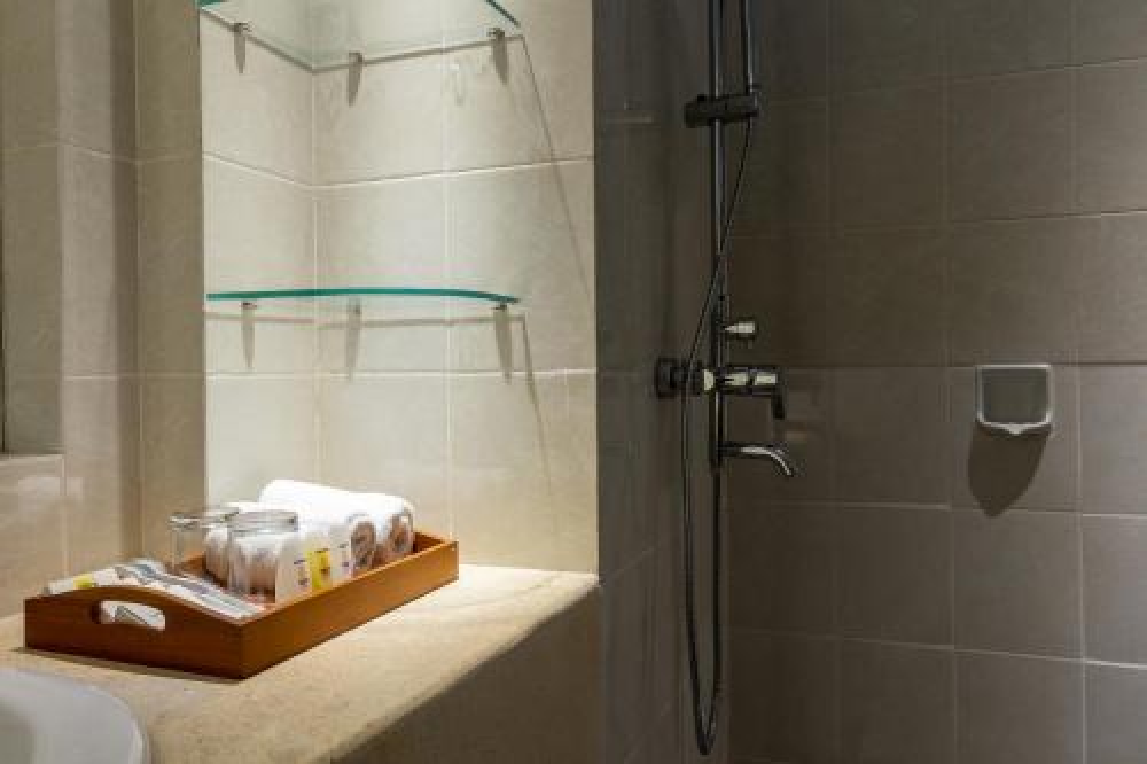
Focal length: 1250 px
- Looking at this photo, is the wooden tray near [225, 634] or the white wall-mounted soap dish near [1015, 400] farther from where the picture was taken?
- the white wall-mounted soap dish
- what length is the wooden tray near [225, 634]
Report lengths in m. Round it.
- 0.4m
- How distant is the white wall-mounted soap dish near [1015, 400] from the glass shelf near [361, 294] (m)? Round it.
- 1.1m
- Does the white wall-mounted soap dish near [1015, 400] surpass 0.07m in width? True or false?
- true
